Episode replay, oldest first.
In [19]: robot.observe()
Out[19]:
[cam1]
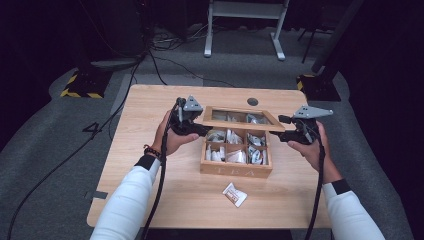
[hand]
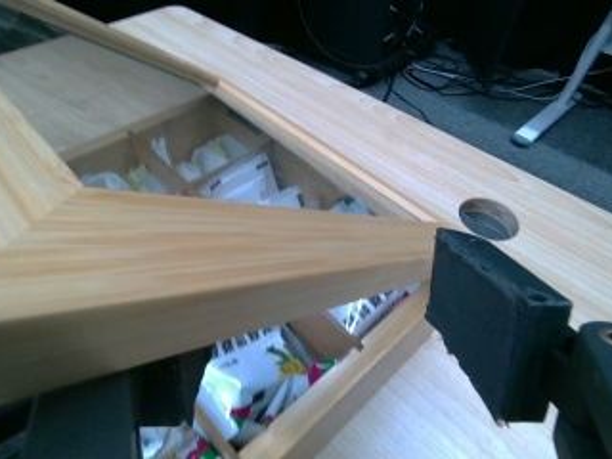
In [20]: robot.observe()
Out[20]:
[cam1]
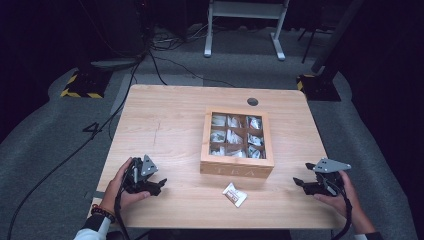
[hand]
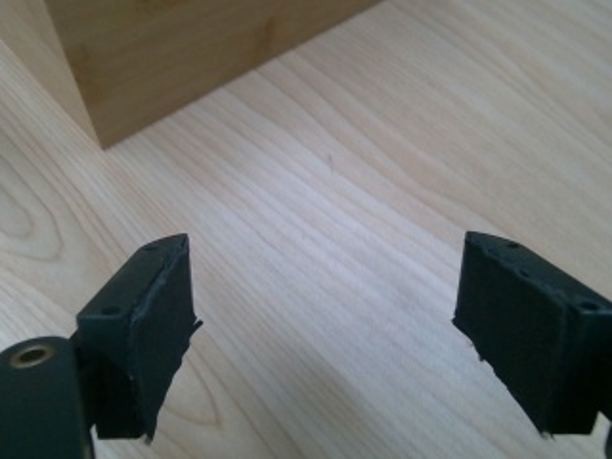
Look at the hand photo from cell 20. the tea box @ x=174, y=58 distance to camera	0.152 meters.
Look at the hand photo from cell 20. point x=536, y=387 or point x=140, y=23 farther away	Point x=140, y=23.
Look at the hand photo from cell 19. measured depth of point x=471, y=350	0.084 meters.
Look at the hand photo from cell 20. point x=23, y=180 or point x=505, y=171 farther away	Point x=505, y=171.
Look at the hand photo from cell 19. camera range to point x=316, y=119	0.438 meters.
